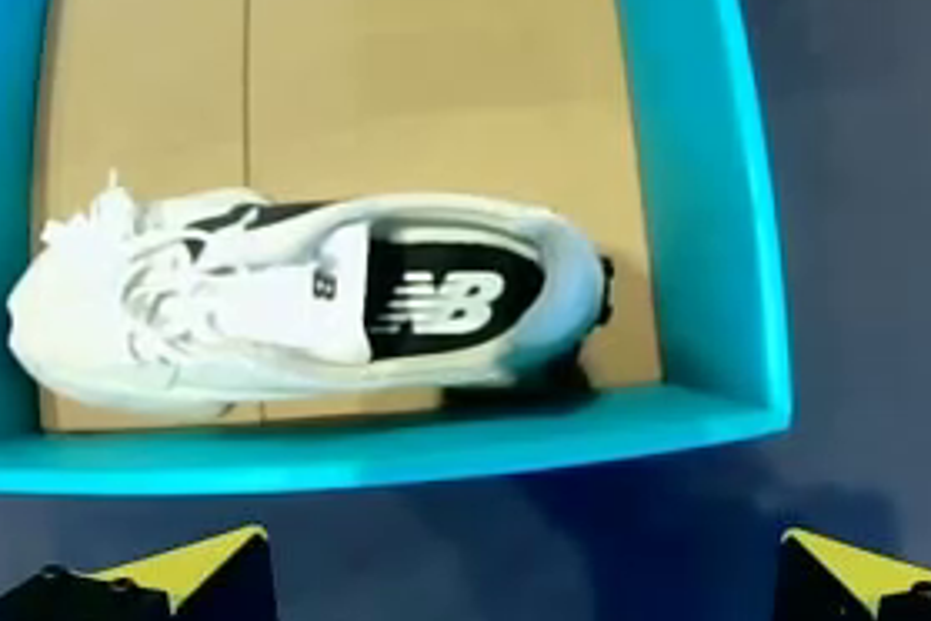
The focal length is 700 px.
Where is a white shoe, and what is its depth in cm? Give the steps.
Position in the image: (298, 305)
Opposite edges: (305, 400), (311, 203)
Apparent span = sqrt((311 - 305)**2 + (400 - 203)**2) = 197 px
Actual span ~ 7.6 cm
Distance = focal length * actual span / apparent span = 700 * 7.6 / 197 = 27.0 cm
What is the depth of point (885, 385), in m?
0.376
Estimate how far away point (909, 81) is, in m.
0.394
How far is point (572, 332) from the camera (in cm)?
25.1
